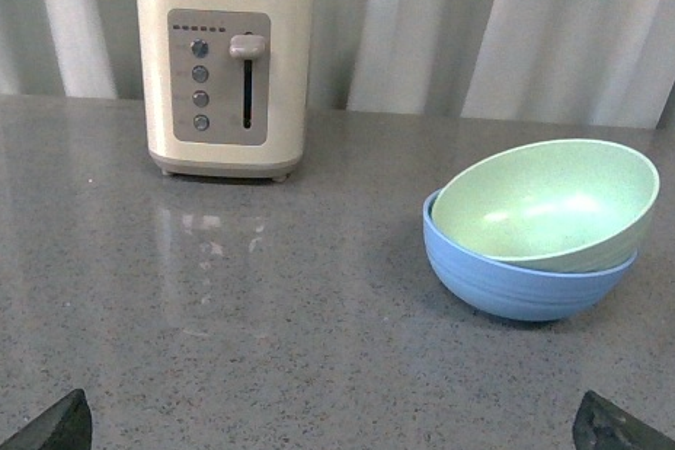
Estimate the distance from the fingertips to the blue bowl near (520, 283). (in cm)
27
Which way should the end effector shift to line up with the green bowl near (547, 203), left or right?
right
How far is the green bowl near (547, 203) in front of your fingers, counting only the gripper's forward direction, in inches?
13
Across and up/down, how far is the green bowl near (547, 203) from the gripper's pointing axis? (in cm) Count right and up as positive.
(19, -9)
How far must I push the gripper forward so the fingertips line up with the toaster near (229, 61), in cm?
44
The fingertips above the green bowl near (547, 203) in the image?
no
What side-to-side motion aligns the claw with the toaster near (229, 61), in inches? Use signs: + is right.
-2
